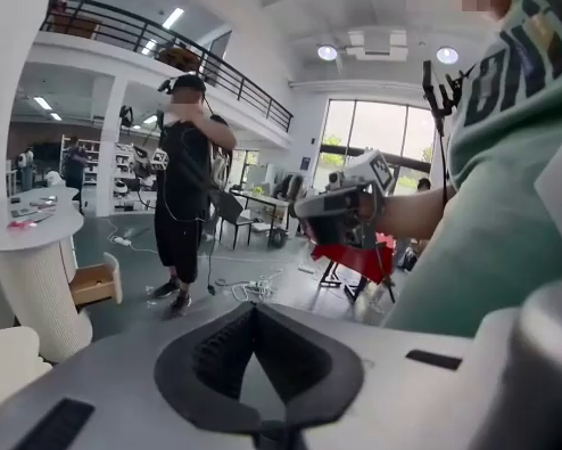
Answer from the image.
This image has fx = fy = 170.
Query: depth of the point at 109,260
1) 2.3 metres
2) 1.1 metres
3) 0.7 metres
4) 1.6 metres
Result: 3)
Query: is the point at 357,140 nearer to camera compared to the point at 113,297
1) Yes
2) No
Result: 2)
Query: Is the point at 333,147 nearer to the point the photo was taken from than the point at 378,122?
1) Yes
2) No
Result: 2)
